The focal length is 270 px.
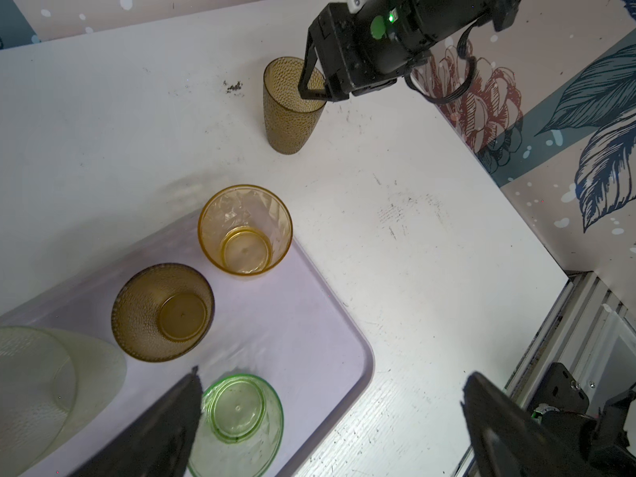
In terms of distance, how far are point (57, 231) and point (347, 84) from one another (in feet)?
1.073

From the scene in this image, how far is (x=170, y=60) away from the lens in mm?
389

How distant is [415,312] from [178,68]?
466 millimetres

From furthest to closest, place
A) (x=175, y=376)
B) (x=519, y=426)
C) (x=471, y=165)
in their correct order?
(x=471, y=165) → (x=175, y=376) → (x=519, y=426)

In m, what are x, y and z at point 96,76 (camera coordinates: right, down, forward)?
(-0.282, -0.195, 0.355)

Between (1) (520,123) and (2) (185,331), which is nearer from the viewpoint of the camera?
(2) (185,331)

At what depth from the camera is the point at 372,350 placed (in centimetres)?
32.7

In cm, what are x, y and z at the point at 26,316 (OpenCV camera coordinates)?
(-26.8, 6.8, 26.4)

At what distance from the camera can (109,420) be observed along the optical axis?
10.20 inches

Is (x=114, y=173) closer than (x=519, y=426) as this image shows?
No

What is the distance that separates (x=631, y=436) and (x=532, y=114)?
16.97 inches

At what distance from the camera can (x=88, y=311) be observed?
278 millimetres

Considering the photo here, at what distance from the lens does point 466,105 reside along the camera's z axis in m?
0.526

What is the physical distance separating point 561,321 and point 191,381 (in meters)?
0.586

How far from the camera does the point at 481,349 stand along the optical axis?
14.96 inches

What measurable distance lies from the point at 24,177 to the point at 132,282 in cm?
20.2

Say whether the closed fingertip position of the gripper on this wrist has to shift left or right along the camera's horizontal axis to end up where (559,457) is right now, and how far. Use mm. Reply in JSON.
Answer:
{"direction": "right", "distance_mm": 50}

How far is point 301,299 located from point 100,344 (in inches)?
7.41

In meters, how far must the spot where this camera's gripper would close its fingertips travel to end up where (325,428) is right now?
0.250

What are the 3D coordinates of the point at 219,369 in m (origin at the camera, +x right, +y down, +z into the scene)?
(-0.103, 0.129, 0.292)

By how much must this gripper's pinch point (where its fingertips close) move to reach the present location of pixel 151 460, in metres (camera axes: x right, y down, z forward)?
(-0.047, 0.005, -0.022)

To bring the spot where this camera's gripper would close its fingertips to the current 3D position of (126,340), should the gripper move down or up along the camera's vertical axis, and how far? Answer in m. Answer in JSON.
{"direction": "down", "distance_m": 0.026}

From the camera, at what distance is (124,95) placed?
0.356m

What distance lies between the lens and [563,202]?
0.470 m

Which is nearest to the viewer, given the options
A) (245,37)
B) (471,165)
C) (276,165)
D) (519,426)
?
(519,426)

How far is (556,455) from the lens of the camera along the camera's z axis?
2.33 inches

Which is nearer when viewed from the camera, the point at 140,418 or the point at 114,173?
the point at 140,418
